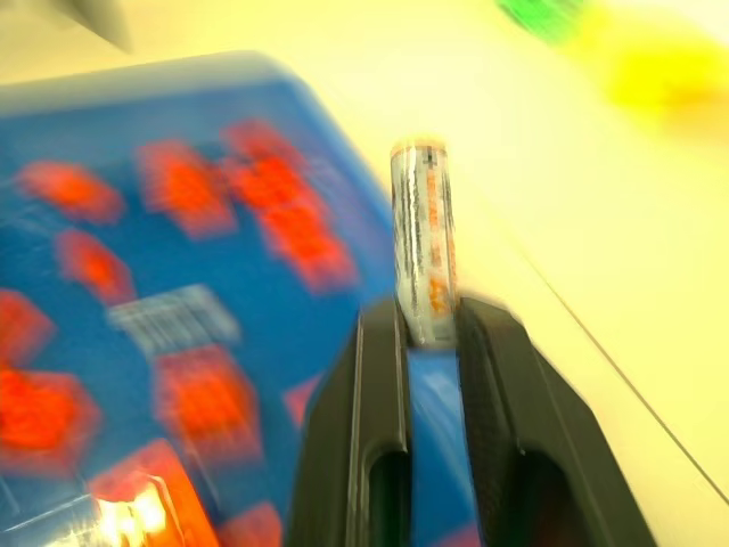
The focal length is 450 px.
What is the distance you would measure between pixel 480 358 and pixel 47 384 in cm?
20.8

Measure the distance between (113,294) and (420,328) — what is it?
0.661ft

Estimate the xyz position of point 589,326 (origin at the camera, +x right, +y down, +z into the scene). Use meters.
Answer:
(0.132, 0.031, 0.256)

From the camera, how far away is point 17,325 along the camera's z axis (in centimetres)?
22.0

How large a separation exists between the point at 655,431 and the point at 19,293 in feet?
1.081

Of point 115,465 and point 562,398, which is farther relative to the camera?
point 115,465

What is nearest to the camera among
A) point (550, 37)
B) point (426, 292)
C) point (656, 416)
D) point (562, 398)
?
point (562, 398)

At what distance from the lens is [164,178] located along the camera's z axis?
0.278 m

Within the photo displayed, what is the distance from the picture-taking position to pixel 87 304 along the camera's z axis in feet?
0.752

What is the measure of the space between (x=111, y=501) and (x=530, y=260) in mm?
253

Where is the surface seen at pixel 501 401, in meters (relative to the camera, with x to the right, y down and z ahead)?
(0.020, 0.018, 0.064)

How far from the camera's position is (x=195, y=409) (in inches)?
7.67

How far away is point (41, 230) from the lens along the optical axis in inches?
9.95

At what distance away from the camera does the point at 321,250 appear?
0.258 meters

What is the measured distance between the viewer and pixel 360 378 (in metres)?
0.067

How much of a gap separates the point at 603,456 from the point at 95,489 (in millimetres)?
188

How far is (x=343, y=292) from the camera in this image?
0.243m

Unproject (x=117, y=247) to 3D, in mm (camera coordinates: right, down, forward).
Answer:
(-135, -14, 251)

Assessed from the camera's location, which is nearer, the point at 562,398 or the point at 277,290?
the point at 562,398

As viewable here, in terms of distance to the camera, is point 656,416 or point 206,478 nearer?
point 206,478

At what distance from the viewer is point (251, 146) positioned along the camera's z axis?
0.969ft

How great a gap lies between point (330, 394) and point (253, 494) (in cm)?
13.3

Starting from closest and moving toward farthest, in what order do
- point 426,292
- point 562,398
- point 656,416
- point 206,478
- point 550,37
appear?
point 562,398
point 426,292
point 206,478
point 656,416
point 550,37
